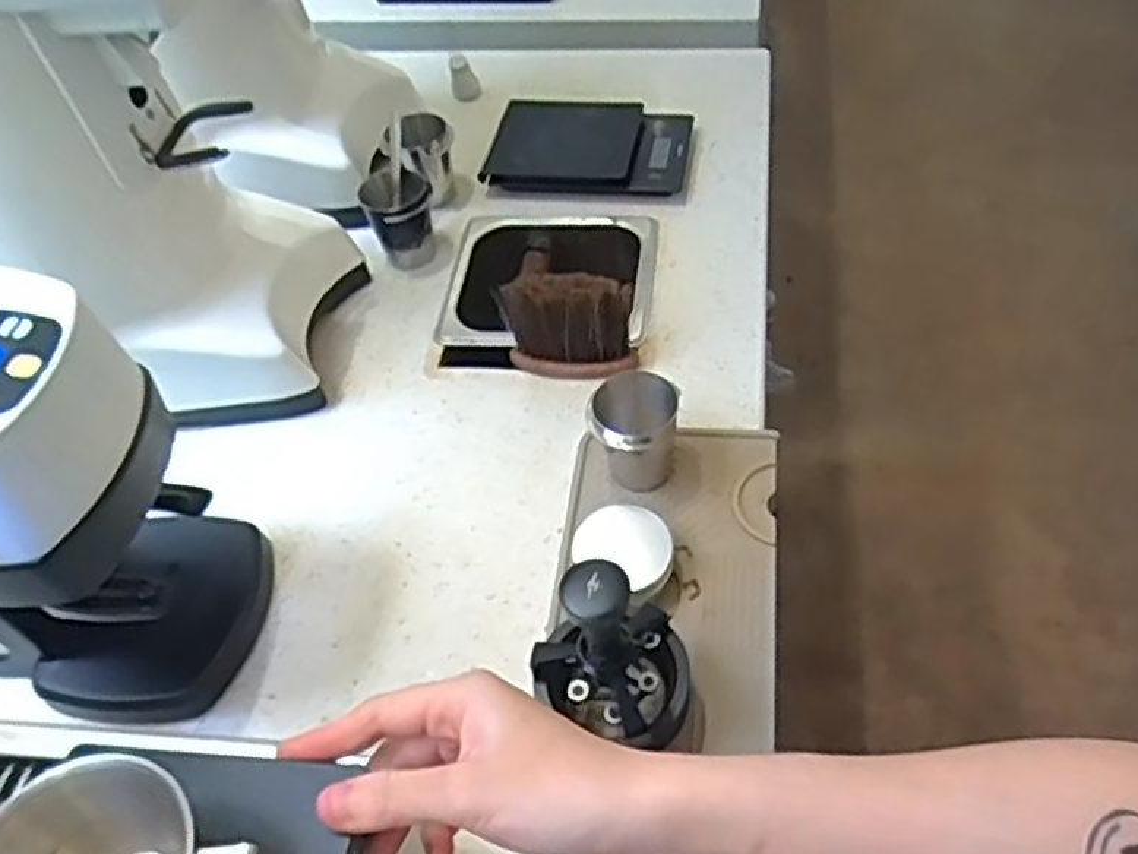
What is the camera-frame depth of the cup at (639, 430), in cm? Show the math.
Edge pixels: (634, 368), (634, 493)
Real size across the line of sight ≈ 8.4 cm
Apparent size = 493 - 368 = 125 px
Focal length ≈ 940 px
Distance = focal length · real size / apparent size = 940 · 8.4 / 125 = 63.2 cm
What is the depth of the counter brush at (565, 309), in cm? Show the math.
Edge pixels: (493, 294), (634, 294)
Real size across the line of sight ≈ 10.6 cm
Apparent size = 634 - 493 = 141 px
Distance = focal length · real size / apparent size = 940 · 10.6 / 141 = 70.7 cm
